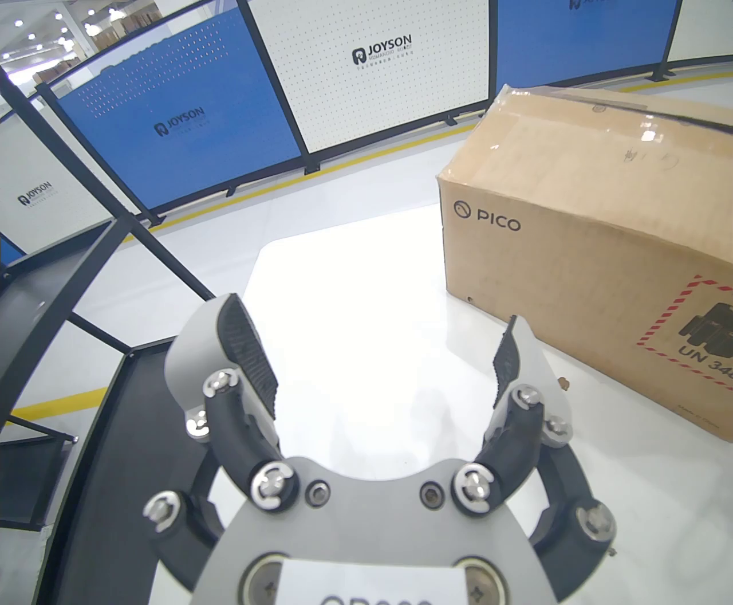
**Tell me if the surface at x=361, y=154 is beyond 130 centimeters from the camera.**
Yes.

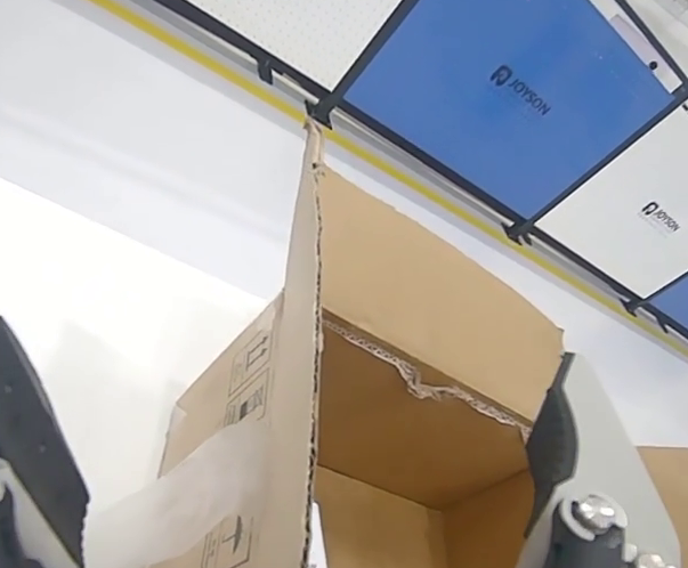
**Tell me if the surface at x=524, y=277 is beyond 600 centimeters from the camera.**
No.

